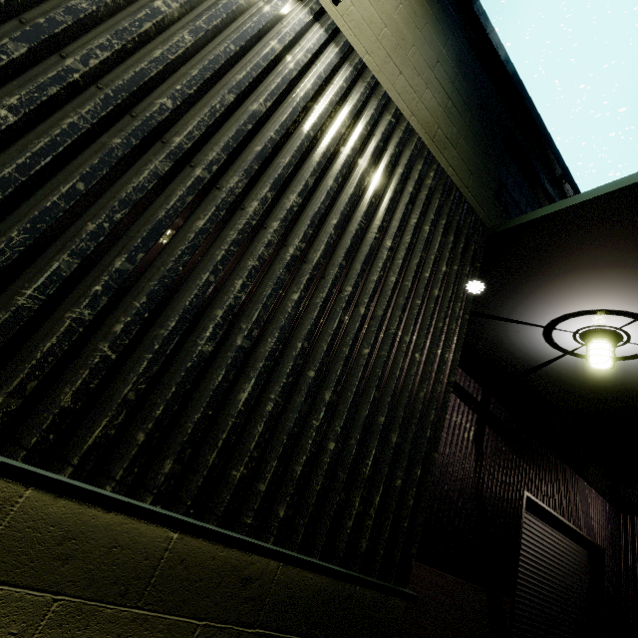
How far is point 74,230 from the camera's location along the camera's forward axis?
53.5 inches

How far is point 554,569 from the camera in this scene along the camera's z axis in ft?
26.1

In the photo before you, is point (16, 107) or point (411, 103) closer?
point (16, 107)

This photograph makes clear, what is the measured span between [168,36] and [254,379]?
192 centimetres

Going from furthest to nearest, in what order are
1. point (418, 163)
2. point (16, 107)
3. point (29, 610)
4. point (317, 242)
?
point (418, 163)
point (317, 242)
point (16, 107)
point (29, 610)

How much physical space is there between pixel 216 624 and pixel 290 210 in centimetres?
218

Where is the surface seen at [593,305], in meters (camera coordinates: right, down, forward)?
(3.26, -0.16, 3.78)

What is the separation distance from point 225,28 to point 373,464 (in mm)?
2904

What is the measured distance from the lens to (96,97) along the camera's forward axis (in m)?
1.48

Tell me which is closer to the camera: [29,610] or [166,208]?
[29,610]

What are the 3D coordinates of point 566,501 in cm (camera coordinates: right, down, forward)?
(641, 474, 826)

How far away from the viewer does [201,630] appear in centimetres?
141

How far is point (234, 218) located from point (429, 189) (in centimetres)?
205

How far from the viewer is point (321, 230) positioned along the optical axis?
2160mm

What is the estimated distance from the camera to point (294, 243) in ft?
6.61

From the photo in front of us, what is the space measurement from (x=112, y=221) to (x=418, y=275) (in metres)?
2.19

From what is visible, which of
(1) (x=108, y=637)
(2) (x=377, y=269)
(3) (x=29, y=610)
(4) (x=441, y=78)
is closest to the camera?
(3) (x=29, y=610)

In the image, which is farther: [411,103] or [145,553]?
[411,103]

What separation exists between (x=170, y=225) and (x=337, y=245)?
3.52 ft

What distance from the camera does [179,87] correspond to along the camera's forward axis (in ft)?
5.67

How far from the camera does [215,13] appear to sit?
6.34ft

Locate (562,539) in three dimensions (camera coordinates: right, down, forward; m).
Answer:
(6.45, 5.84, 8.44)

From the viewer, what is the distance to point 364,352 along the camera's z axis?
7.29ft
